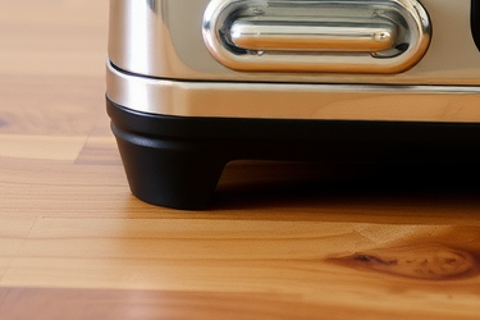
From the viewpoint of this photo, the toaster foot near (169, 169) is 73.1 centimetres away.
